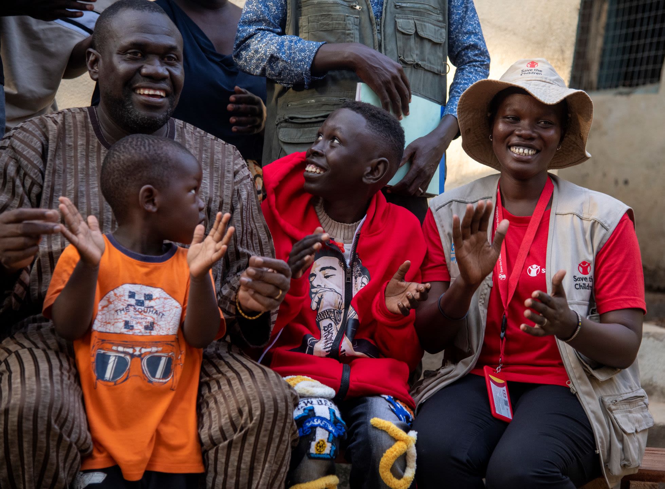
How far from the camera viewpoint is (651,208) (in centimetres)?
657

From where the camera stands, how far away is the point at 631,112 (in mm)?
6723

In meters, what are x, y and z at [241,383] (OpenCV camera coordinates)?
(-0.29, 0.45, 2.23)

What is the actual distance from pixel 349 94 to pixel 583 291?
55.4 inches

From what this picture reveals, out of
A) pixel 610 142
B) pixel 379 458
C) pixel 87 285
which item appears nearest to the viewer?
pixel 87 285

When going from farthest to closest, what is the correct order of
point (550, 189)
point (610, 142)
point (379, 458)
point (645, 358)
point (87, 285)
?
point (610, 142) > point (645, 358) > point (550, 189) > point (379, 458) > point (87, 285)

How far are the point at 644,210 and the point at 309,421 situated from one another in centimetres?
532

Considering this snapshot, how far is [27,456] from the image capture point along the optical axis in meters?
1.93

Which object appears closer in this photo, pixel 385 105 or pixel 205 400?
pixel 205 400

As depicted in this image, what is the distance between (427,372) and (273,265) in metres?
1.13

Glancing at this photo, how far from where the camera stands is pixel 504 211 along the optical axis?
2941mm

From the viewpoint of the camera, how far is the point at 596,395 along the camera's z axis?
2.61 metres

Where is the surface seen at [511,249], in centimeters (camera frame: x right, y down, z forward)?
(74, 2, 285)

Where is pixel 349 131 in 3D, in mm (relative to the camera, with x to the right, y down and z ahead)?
(74, -486, 2973)

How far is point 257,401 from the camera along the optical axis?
7.08 ft

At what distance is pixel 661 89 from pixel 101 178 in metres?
5.84

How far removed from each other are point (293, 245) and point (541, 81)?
1.23 meters

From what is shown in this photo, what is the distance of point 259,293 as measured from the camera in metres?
2.23

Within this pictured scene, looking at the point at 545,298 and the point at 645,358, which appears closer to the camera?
the point at 545,298

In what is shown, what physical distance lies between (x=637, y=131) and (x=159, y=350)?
5873mm

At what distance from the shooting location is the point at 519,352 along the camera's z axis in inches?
109

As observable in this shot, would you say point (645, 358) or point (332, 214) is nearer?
point (332, 214)

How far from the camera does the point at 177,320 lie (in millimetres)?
2215
